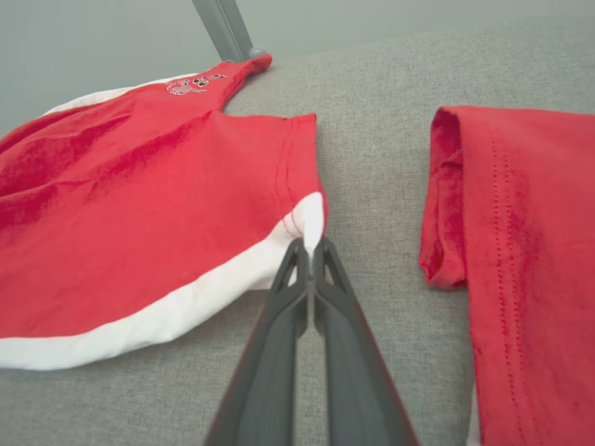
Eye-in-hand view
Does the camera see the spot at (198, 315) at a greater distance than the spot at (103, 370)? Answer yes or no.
no

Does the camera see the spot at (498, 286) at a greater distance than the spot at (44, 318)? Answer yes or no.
no

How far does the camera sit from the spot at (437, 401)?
I'd say 12.5 centimetres.

